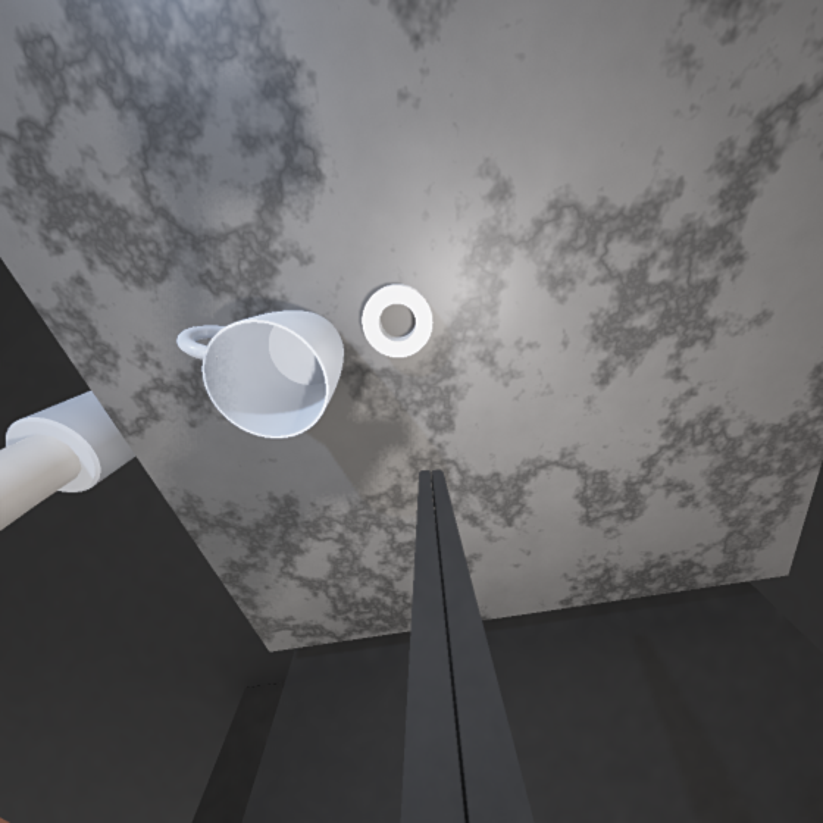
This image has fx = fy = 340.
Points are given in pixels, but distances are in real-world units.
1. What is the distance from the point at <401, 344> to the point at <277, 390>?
0.118 m
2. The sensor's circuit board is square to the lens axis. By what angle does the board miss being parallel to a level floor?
24°
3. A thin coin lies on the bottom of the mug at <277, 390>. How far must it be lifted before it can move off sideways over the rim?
0.090 m
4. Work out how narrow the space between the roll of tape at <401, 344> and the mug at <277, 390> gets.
0.023 m
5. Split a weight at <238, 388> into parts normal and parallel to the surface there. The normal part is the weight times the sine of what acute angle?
3°
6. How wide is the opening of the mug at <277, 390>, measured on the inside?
0.081 m
